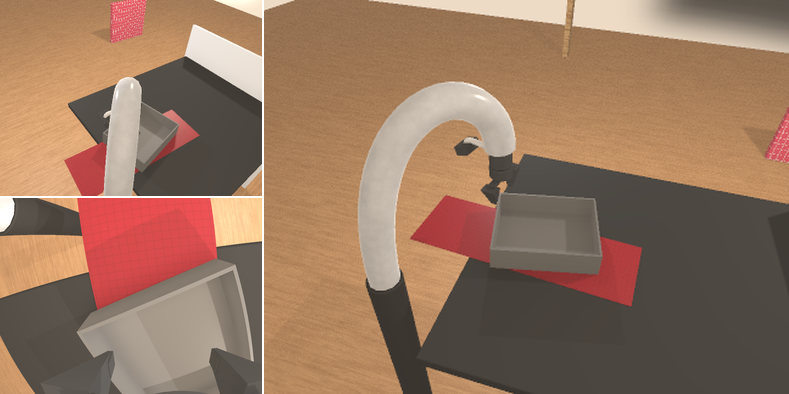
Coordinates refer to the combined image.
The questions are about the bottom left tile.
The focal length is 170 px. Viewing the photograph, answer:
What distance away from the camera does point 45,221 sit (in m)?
0.339

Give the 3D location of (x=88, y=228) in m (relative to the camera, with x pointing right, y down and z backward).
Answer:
(-0.069, -0.107, -0.254)

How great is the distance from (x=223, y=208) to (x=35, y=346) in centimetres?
110.1

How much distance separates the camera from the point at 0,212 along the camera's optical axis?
0.665 feet

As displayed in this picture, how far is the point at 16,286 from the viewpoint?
44.25 inches

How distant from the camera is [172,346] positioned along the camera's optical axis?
0.987ft

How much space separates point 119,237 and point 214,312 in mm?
201

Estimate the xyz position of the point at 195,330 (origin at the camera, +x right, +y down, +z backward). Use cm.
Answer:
(11.3, 6.1, -28.7)

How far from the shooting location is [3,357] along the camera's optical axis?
1.398m

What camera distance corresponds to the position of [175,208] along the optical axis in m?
0.232

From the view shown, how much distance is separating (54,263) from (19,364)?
798mm

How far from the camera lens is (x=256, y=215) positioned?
807 mm

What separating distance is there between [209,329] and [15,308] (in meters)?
0.394

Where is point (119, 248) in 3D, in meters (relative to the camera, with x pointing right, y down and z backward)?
(-0.019, -0.073, -0.260)

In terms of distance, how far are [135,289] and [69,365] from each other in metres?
0.228

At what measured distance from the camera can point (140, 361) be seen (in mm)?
318

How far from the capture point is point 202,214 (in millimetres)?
229
